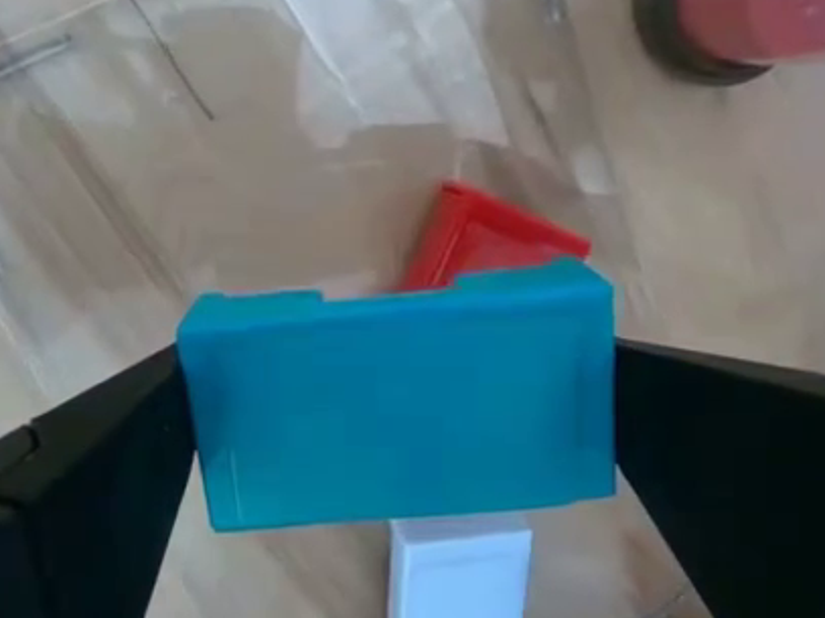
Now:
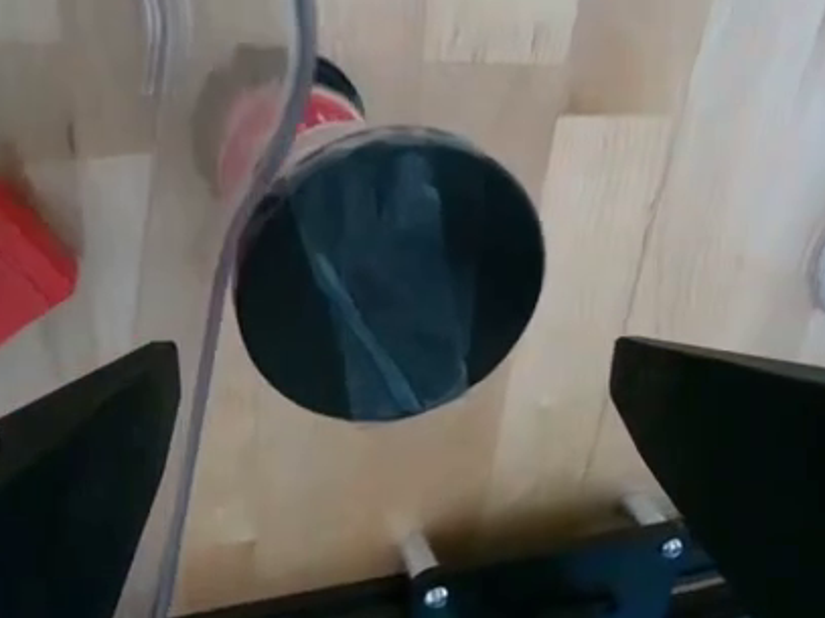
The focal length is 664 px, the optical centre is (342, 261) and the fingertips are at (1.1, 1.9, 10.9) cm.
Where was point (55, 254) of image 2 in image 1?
[589, 246]
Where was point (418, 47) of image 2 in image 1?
out of view
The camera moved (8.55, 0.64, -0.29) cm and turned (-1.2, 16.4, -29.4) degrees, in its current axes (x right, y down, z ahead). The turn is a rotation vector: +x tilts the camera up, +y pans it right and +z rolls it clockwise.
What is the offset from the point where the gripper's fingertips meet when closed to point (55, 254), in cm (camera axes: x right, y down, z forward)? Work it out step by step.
In image 1: (589, 246)
Lens distortion: small
With the camera's turn undone = (589, 246) rotated by (1.2, -16.4, 29.4) degrees = (377, 304)
Shift in x = 377 - 55 = 322 px
Pixels from centre = 377 - 342 = 35 px
Depth = (focal length * move right - pixels from centre * move ahead) / shift = (664 * 8.55 - 35 * (-0.29)) / 322 = (5677.2 - (-10.15)) / 322 = 5687.35 / 322 = 17.7 cm
Right of the camera = (x - centre x) * depth / focal length = (55 - 342) * 17.7 / 664 = -7.7 cm
Down from the camera = (y - centre y) * depth / focal length = (254 - 261) * 17.7 / 664 = -0.2 cm
From the fingertips = (right, down, depth) - fingertips = (-7.7, -0.2, 17.7) - (1.1, 1.9, 10.9) = (-8.8, -2.1, 6.8) cm
Would closing now pinch that exact spot? no
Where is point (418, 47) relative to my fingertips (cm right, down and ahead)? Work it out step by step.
In image 1: out of view, so can't triangulate
Depth ≈ 18.4 cm
Right of the camera = (x - centre x) * depth / focal length = (418 - 342) * 18.4 / 664 = 2.1 cm
Down from the camera = (y - centre y) * depth / focal length = (47 - 261) * 18.4 / 664 = -5.9 cm
From the fingertips = (right, down, depth) - fingertips = (2.1, -5.9, 18.4) - (1.1, 1.9, 10.9) = (1.0, -7.8, 7.5) cm
Would closing now pinch that exact spot? no
